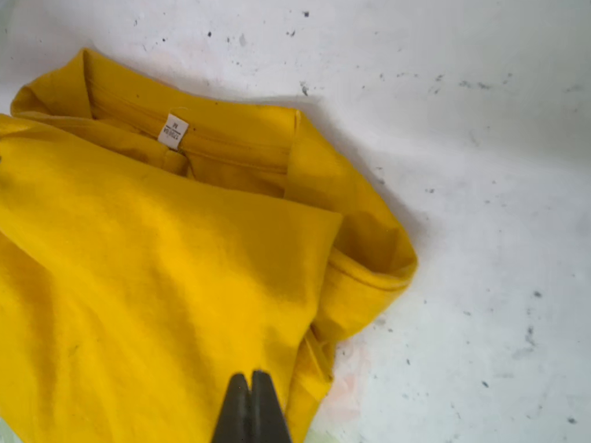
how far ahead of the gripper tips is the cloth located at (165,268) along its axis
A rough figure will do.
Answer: 61 mm
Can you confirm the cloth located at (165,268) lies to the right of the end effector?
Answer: no
